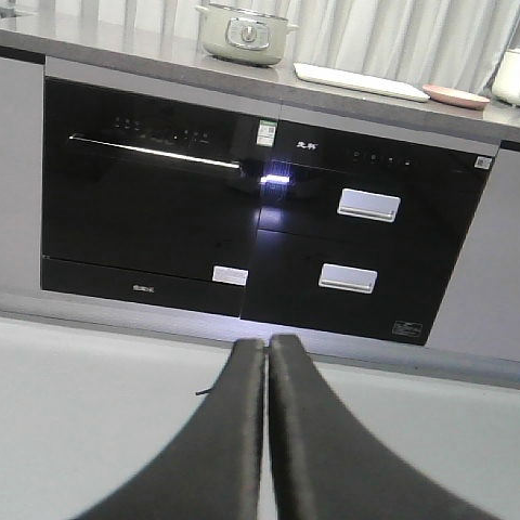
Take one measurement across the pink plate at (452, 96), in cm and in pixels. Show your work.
Physical size ≈ 18.2 cm
Endpoints: (423, 89), (486, 105)
Size in the image = √((486 - 423)² + (105 - 89)²) = 65 px
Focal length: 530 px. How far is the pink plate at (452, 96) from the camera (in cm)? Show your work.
Depth = focal length × physical size / size in the image = 530 × 18.2 / 65 = 148.4 cm
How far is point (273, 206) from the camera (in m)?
1.488
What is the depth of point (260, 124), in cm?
139.1
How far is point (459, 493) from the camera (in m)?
1.314
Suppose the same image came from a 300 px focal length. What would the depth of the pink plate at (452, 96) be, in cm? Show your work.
Depth = focal length × physical size / size in the image = 300 × 18.2 / 65 = 84.0 cm
